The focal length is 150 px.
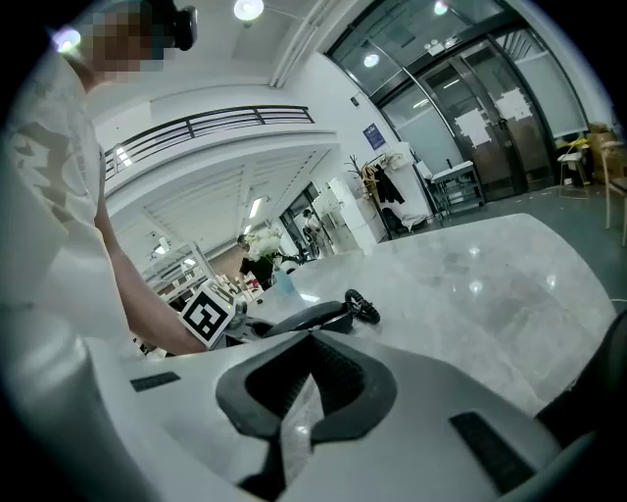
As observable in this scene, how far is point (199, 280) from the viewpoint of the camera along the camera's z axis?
140.8cm

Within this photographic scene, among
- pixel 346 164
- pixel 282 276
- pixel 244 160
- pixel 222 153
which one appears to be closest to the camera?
pixel 282 276

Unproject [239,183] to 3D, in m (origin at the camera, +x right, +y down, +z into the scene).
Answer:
(-1.520, -1.444, 2.696)

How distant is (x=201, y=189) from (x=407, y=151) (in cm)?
349.9

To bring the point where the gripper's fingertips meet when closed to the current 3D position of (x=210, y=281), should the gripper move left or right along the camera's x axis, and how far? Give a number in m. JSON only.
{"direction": "left", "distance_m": 0.164}

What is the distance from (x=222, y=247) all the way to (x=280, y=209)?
2113mm

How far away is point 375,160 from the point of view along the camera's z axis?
2373mm

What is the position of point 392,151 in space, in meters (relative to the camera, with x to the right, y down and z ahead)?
(1.344, -1.754, 2.062)

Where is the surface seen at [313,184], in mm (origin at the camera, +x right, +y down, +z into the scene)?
(-17, -1983, 4010)

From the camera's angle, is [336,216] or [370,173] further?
[336,216]

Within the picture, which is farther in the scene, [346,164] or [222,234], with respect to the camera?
[222,234]

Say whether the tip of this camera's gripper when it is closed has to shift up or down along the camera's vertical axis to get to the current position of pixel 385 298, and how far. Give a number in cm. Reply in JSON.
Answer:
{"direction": "down", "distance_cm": 3.8}

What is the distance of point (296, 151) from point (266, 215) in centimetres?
253.1

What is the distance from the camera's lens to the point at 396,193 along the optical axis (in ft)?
7.506

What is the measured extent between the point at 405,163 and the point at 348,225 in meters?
1.599

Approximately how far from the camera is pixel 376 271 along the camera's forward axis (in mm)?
410

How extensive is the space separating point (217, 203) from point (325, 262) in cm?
318.4

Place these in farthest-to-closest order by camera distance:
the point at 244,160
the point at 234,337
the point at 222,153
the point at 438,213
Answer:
the point at 438,213 > the point at 244,160 > the point at 222,153 > the point at 234,337

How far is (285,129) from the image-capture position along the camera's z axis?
197.9 cm

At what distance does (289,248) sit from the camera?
4801 millimetres

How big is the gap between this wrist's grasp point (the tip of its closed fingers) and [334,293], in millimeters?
323

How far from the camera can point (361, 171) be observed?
98.33 inches

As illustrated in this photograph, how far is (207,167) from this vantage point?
58.92 inches

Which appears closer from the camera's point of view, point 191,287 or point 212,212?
point 191,287

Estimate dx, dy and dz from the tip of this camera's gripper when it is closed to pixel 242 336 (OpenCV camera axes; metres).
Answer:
(-0.095, 0.066, 0.079)

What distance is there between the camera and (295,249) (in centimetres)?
486.7

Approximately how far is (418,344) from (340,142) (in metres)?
3.559
